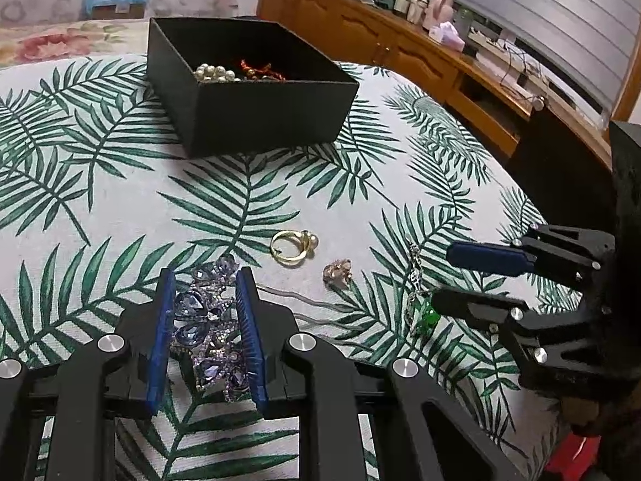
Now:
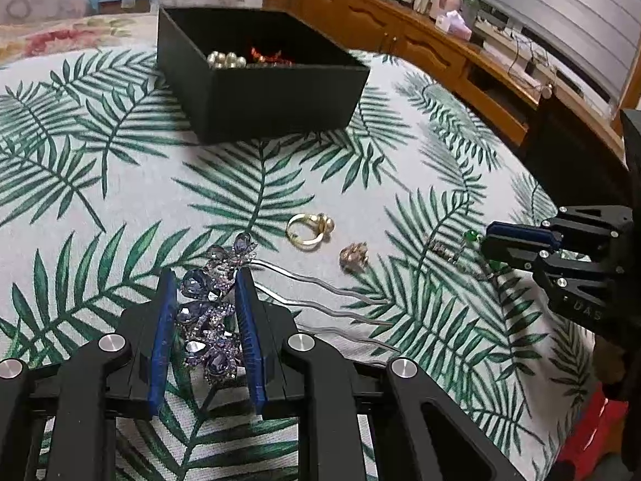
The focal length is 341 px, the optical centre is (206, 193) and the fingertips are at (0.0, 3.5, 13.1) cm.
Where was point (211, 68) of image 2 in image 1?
[200, 81]
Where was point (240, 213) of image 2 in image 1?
[225, 229]
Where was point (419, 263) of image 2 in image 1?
[404, 280]
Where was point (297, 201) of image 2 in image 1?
[282, 217]
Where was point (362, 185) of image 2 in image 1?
[348, 201]
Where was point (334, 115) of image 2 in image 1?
[322, 129]
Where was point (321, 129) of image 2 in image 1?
[308, 143]
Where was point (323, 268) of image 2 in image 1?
[306, 284]
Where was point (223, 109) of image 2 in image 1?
[211, 122]
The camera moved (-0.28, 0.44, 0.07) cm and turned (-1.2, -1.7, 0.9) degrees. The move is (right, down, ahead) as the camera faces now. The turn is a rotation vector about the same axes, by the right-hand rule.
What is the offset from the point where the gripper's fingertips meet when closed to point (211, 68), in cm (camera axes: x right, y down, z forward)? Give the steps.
Same point in image 1: (200, 81)
Lens distortion: small
Corrected for the turn = (200, 81) rotated by (1.2, 1.7, -0.9) degrees = (208, 73)
Parallax in y = 73 - 68 = 5 px, too small to triangulate
Estimated depth ≈ 17.9 cm
Right of the camera ≈ 0.3 cm
Down from the camera ≈ -6.9 cm
From the fingertips = (right, down, depth) - fingertips = (0.3, -6.9, 17.9) - (0.0, 3.5, 13.1) = (0.3, -10.4, 4.8) cm
Between the fingers? no
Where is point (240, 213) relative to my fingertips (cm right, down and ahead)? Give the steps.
Same point in image 1: (225, 229)
Lens distortion: small
Corrected for the turn = (225, 229) rotated by (1.2, 1.7, -0.9) degrees = (236, 221)
Parallax in y = 221 - 213 = 8 px, too small to triangulate
Estimated depth ≈ 18.3 cm
Right of the camera = (x - centre x) * depth / focal length = (240 - 206) * 18.3 / 341 = 1.8 cm
Down from the camera = (y - centre y) * depth / focal length = (213 - 193) * 18.3 / 341 = 1.1 cm
From the fingertips = (right, down, depth) - fingertips = (1.8, 1.1, 18.3) - (0.0, 3.5, 13.1) = (1.8, -2.4, 5.2) cm
Between the fingers? no
